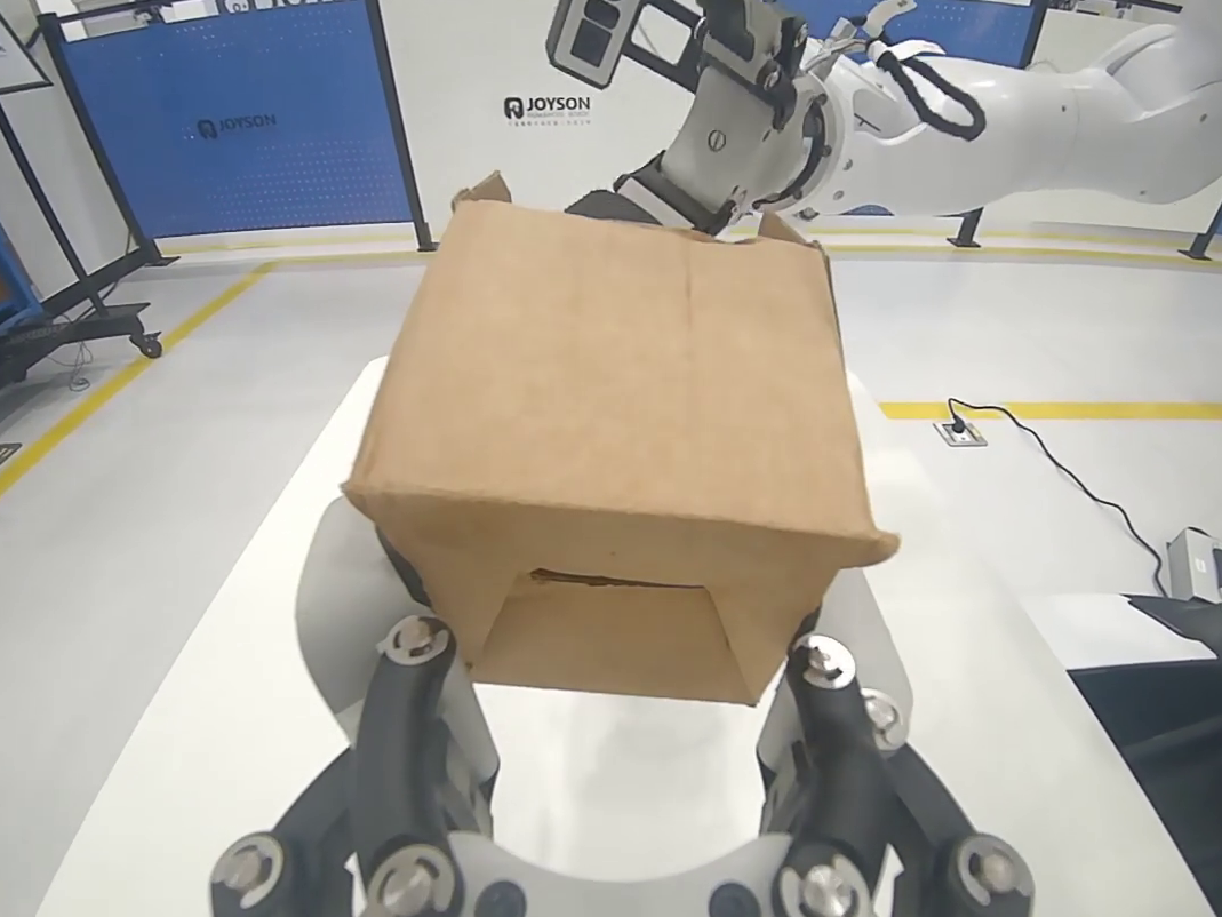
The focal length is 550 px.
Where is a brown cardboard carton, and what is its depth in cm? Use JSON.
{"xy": [608, 453], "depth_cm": 8.2}
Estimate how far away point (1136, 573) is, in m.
1.228
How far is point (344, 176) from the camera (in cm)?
266.3
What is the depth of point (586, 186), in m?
2.740
